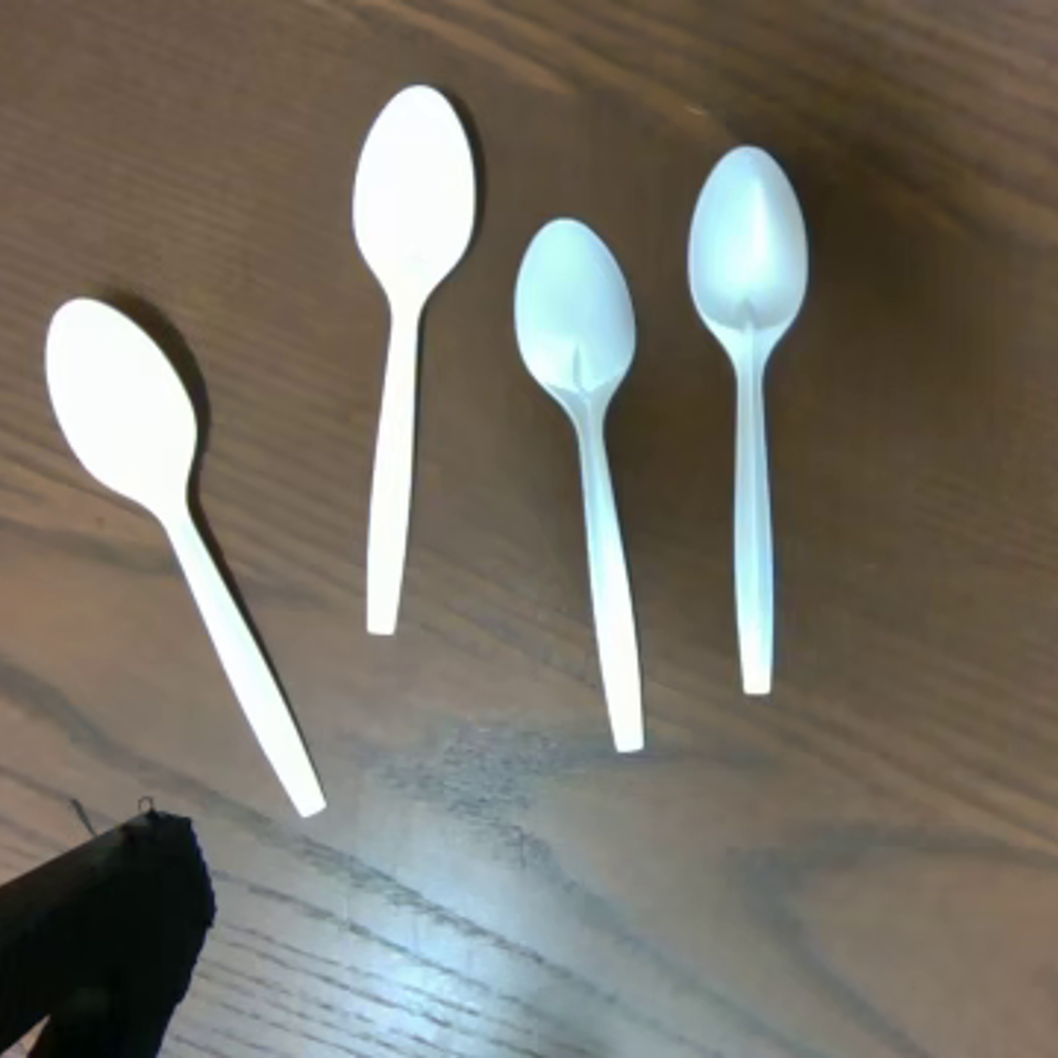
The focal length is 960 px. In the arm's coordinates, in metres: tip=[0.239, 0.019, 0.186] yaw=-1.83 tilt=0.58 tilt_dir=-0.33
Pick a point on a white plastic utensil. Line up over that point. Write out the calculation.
White plastic utensil: pixel (577, 336)
Where the gripper would land: (604, 721)
Error right in the image ≈ -0.010 m
Error up in the image ≈ 0.117 m
Image right, in the arm's axes = (cos(yaw), sin(yaw)) = (cos(-1.83), sin(-1.83)) = (-0.256, -0.967)
Image up, in the arm's axes = (-sin(yaw), cos(yaw)) = (0.967, -0.256)
Move = error right × image right + error up × image up = -0.010 × (-0.256, -0.967) + 0.117 × (0.967, -0.256) = (0.116, -0.020) m
Target = tip + move = (0.239, 0.019) + (0.116, -0.020) = (0.355, -0.001) m
Length of the move = √(0.116² + (-0.020)²) = 0.118 m
Lined up before moving (within 0.02 m)? 0.118 ≥ 0.02, so no
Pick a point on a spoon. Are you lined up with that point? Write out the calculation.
Spoon: pixel (119, 395)
Where the gripper would land: (604, 721)
Error right in the image ≈ -0.147 m
Error up in the image ≈ 0.095 m
Image right, in the arm's axes = (cos(yaw), sin(yaw)) = (cos(-1.83), sin(-1.83)) = (-0.256, -0.967)
Image up, in the arm's axes = (-sin(yaw), cos(yaw)) = (0.967, -0.256)
Move = error right × image right + error up × image up = -0.147 × (-0.256, -0.967) + 0.095 × (0.967, -0.256) = (0.129, 0.118) m
Target = tip + move = (0.239, 0.019) + (0.129, 0.118) = (0.368, 0.137) m
Length of the move = √(0.129² + 0.118²) = 0.175 m
Lined up (within 0.02 m)? 0.175 ≥ 0.02, so no
